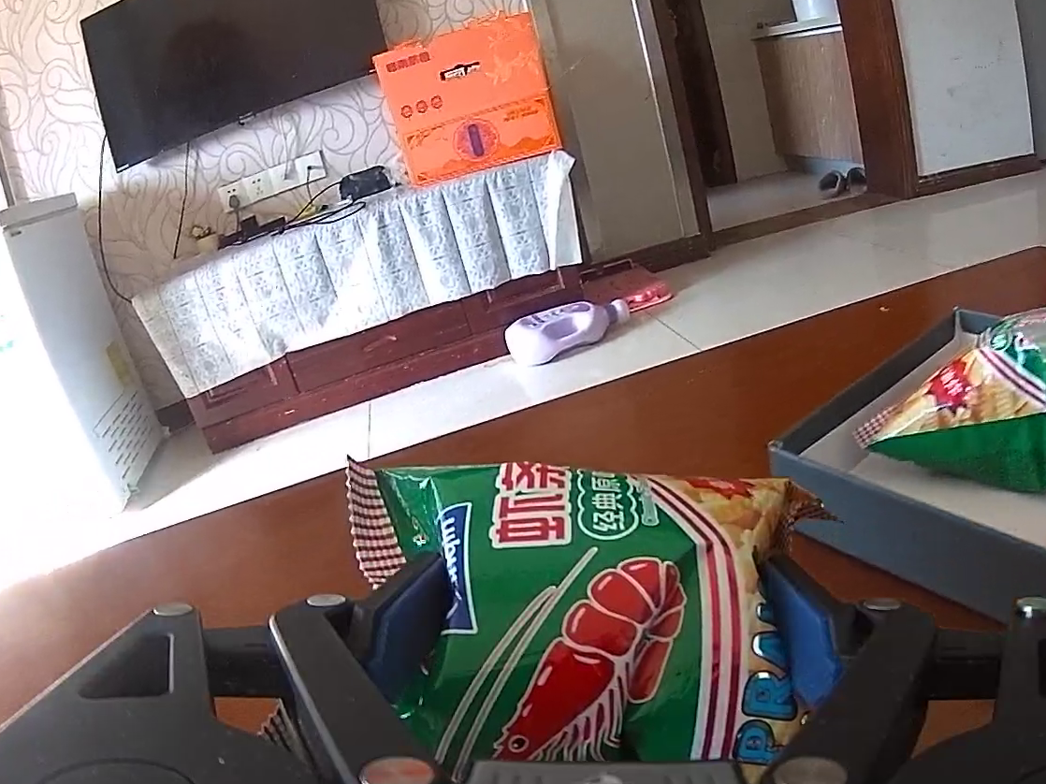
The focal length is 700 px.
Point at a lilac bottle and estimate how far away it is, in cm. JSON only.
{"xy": [568, 326], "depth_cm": 178.0}
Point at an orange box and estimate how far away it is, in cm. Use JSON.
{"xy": [469, 94], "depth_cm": 161.0}
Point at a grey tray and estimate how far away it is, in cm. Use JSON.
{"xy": [947, 562], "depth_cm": 22.5}
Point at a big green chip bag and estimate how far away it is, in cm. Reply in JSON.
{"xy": [604, 630], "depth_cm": 10.8}
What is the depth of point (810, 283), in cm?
190.3
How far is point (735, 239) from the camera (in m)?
2.475
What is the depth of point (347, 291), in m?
1.716
